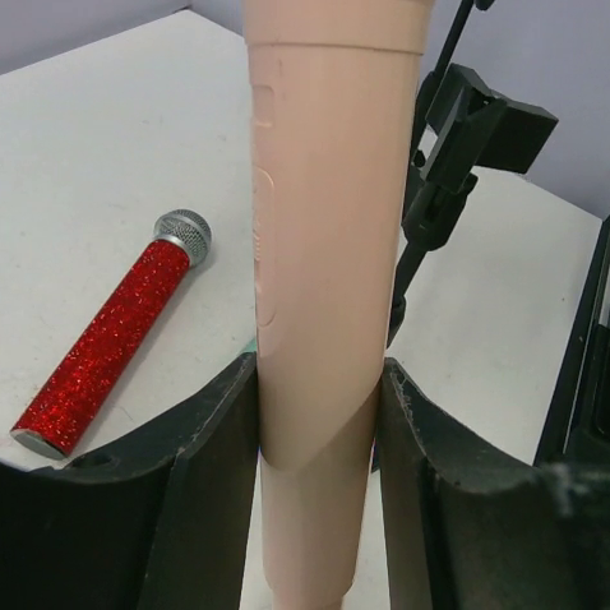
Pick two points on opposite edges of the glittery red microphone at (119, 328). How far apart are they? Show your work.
True span ≈ 22.2 cm
Endpoints: (34, 451), (198, 216)
Apparent span = √((198 - 34)² + (451 - 216)²) = 287 px
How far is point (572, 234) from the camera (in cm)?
63.7
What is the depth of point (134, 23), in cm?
72.9
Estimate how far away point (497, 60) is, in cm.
66.8
